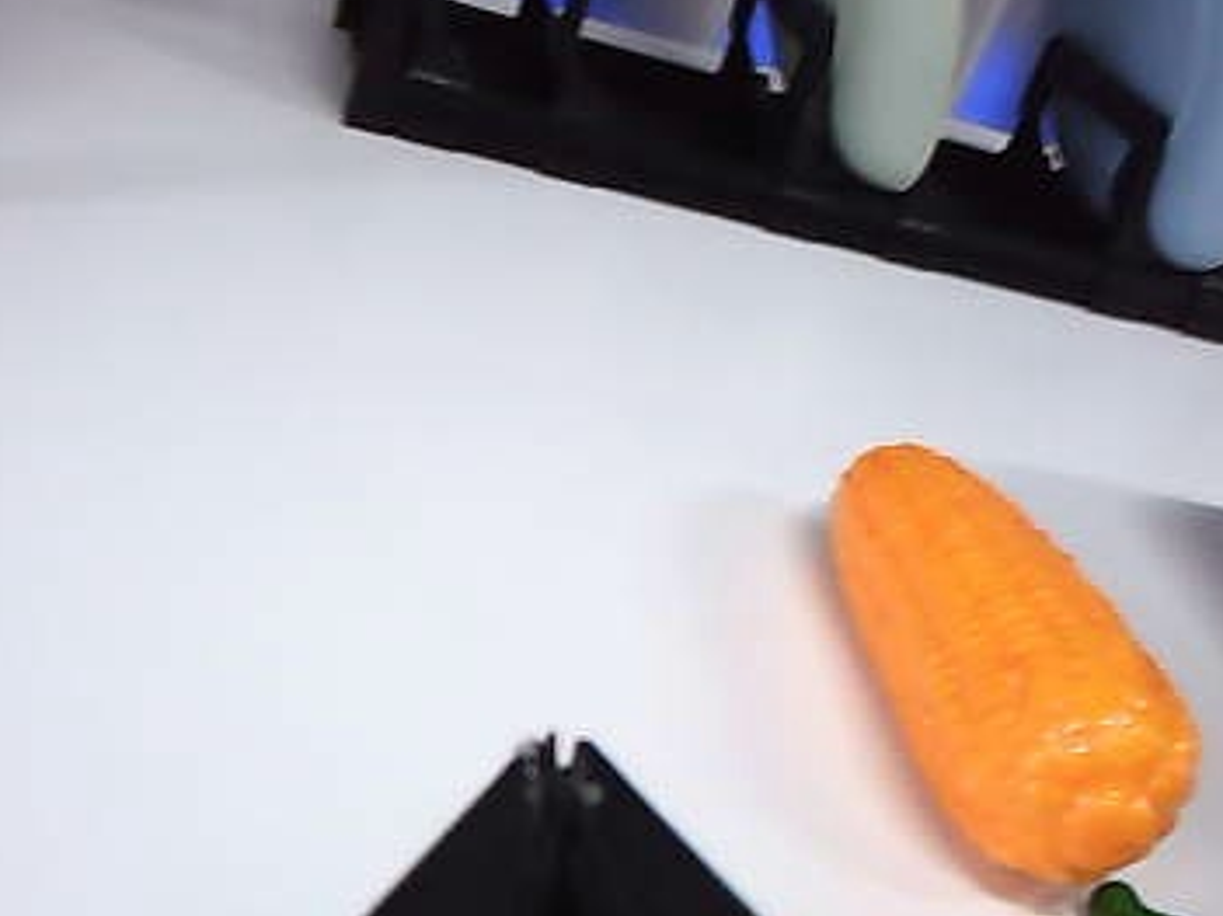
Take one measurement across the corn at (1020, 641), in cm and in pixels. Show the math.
Actual span ≈ 5.3 cm
Endpoints: (892, 742), (1092, 585)
Apparent span = √((1092 - 892)² + (742 - 585)²) = 254 px
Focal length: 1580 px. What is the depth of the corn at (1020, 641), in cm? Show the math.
Depth = focal length · actual span / apparent span = 1580 · 5.3 / 254 = 33.0 cm
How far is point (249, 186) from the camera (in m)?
0.483
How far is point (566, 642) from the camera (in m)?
0.342
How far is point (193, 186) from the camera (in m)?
0.470
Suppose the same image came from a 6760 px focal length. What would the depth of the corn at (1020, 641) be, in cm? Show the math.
Depth = focal length · actual span / apparent span = 6760 · 5.3 / 254 = 141.1 cm
